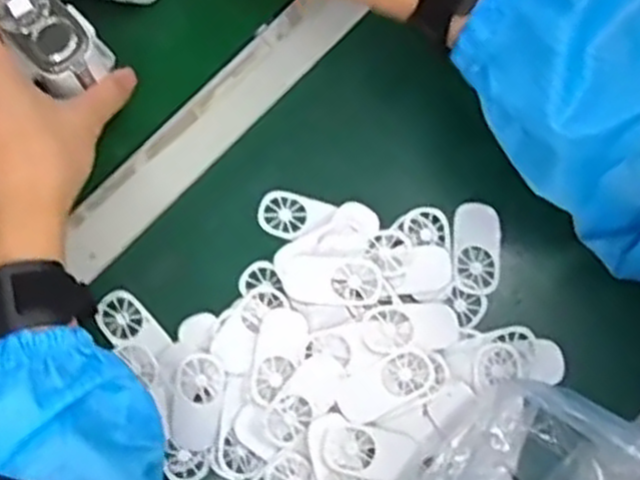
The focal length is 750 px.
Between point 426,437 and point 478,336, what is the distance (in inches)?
2.69

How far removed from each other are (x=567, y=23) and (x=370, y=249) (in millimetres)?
166

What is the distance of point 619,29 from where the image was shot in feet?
1.282

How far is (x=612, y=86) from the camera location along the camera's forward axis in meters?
0.377

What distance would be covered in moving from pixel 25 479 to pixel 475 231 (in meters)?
0.297

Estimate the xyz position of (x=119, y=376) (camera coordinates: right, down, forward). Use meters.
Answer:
(-0.101, 0.068, 0.367)

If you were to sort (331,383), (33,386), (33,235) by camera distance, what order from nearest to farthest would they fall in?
(33,386)
(33,235)
(331,383)

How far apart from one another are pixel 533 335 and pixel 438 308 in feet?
0.202

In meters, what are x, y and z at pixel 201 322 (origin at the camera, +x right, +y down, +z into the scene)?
(-0.073, 0.051, 0.456)

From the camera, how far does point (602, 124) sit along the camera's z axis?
0.373 meters

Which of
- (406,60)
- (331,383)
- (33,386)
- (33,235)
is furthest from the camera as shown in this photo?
(406,60)

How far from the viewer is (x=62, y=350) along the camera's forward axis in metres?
0.347

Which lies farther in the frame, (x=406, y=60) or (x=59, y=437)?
(x=406, y=60)

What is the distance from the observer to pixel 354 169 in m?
0.499

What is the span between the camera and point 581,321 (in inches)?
18.52

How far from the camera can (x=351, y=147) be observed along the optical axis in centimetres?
50.0

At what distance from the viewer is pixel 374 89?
1.614 ft

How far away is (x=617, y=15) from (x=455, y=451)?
23.3cm

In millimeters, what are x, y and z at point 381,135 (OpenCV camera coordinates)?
(40, -68, 499)

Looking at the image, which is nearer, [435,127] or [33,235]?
[33,235]

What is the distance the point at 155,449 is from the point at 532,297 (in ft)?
0.815

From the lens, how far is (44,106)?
0.402 metres

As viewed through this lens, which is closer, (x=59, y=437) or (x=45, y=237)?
(x=59, y=437)
